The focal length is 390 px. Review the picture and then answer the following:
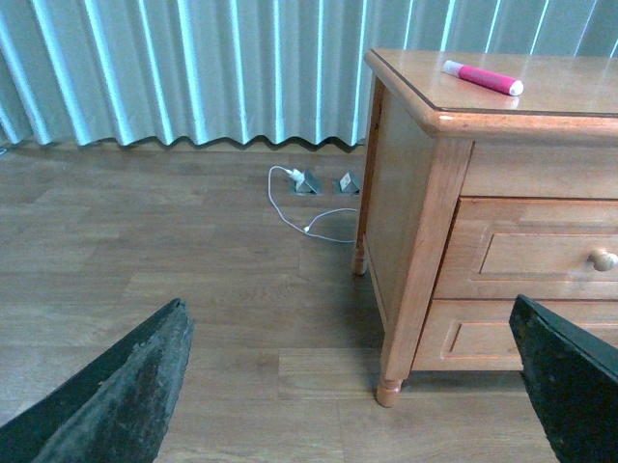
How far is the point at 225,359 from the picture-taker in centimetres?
74.5

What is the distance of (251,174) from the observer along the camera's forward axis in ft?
4.839

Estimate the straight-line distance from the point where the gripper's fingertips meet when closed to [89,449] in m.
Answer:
0.061

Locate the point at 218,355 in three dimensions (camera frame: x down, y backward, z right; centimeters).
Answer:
(23.2, -75.4, -17.6)

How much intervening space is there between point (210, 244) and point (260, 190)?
355 mm

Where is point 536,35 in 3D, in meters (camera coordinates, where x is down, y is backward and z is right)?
(-0.730, -1.378, 0.823)

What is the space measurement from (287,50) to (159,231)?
2.761ft

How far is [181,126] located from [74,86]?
41.2cm

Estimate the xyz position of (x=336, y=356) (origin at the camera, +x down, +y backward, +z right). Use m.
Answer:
(0.234, -0.755, 0.055)

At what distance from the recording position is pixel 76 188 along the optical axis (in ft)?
4.395

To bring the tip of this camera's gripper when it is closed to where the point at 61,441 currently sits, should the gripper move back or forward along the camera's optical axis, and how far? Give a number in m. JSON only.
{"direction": "back", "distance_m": 0.043}

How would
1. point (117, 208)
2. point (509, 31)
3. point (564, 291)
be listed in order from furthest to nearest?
point (509, 31), point (117, 208), point (564, 291)

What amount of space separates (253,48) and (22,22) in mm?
796

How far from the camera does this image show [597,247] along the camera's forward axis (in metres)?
0.460

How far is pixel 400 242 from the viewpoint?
1.713 feet

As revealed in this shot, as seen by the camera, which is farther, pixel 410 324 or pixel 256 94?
pixel 256 94

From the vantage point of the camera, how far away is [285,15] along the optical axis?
1369 millimetres

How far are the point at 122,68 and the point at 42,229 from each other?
0.702m

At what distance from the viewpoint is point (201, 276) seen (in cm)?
95.4

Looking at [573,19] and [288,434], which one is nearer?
[288,434]

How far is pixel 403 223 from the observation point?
51.2 centimetres

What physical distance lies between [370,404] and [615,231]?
1.471 feet

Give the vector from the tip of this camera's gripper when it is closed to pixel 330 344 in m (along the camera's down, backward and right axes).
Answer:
(0.197, -0.680, 0.036)

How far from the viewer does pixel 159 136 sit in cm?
160.7

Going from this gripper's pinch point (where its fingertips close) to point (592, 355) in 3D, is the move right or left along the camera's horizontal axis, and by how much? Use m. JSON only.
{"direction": "right", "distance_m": 0.048}

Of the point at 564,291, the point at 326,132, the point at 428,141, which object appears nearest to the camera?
the point at 428,141
